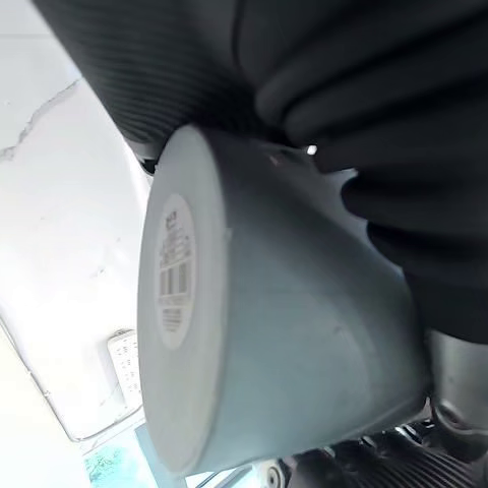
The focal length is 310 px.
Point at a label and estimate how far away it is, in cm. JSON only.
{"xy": [176, 244], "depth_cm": 8.1}
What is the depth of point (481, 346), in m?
0.065
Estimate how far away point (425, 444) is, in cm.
11.9
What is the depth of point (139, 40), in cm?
6.5
